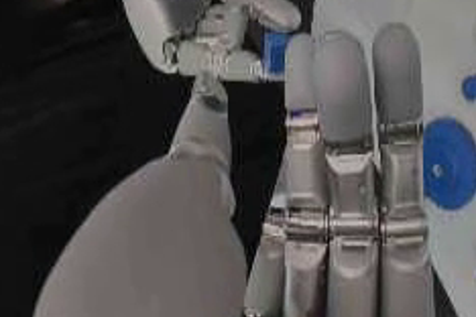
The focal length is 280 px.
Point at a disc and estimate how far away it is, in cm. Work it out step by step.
Location: (454, 167)
Edges: (452, 118), (452, 210)
Span in pixels = 210 - 118 = 92 px
True span ≈ 5.7 cm
Depth = focal length * true span / span in pixels = 280 * 5.7 / 92 = 17.3 cm
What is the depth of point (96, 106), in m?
1.126
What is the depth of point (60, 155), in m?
0.968
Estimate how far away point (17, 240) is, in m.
0.753
